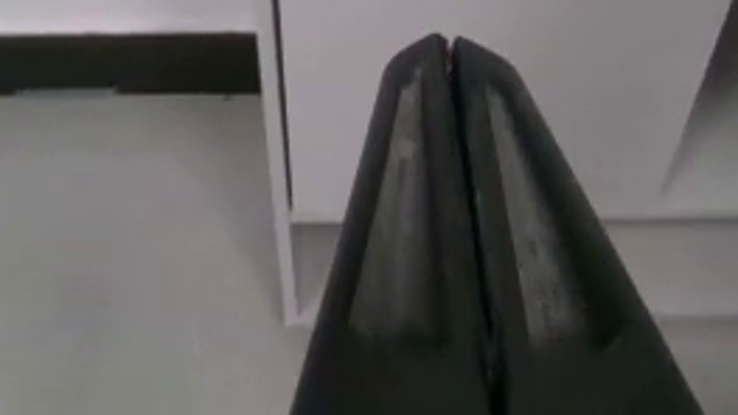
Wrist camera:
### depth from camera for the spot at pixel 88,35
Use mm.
598 mm

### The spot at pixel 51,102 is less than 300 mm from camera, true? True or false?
False

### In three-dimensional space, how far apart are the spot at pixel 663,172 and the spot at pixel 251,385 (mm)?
253 mm

